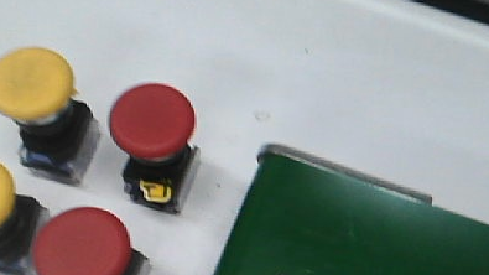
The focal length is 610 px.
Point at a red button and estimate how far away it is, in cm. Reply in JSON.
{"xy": [83, 247], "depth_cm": 24.8}
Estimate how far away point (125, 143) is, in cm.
26.6
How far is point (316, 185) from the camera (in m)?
0.268
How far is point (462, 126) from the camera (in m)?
0.363
